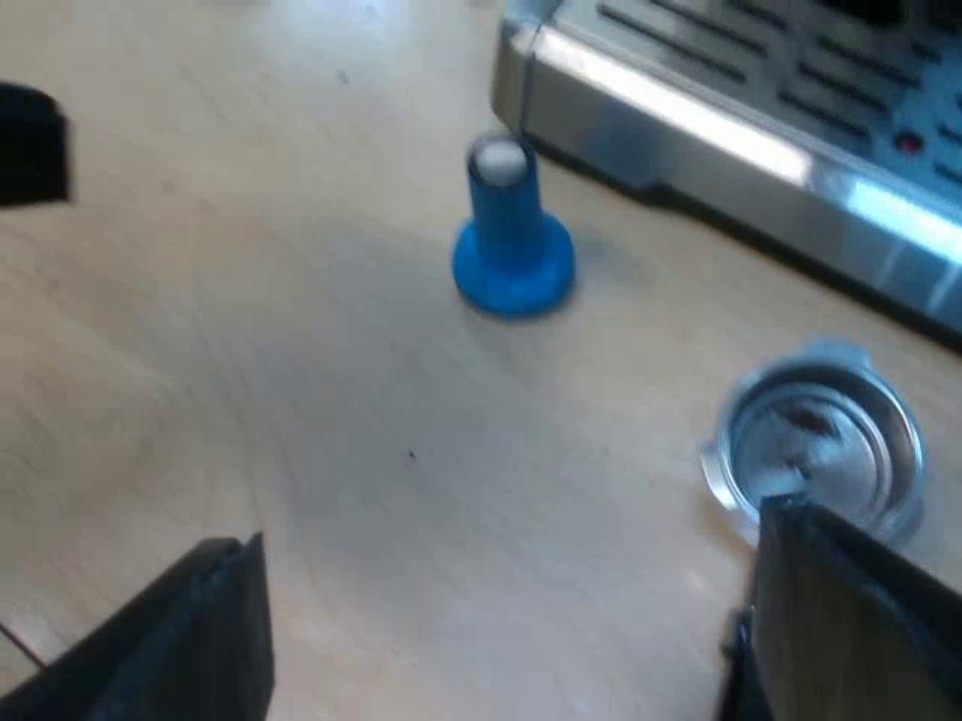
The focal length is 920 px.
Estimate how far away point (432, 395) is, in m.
0.365
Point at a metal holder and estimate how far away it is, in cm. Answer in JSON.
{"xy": [819, 443], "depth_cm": 29.5}
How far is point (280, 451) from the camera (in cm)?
35.9
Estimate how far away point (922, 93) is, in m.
0.340
